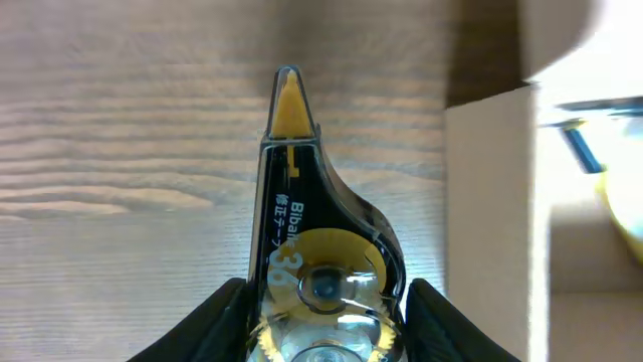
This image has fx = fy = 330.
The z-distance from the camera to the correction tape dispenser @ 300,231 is 84mm.
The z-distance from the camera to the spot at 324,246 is 84mm.
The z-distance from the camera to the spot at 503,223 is 145mm.
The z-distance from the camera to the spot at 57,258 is 233mm.
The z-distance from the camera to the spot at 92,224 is 229mm.
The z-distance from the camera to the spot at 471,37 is 208mm.
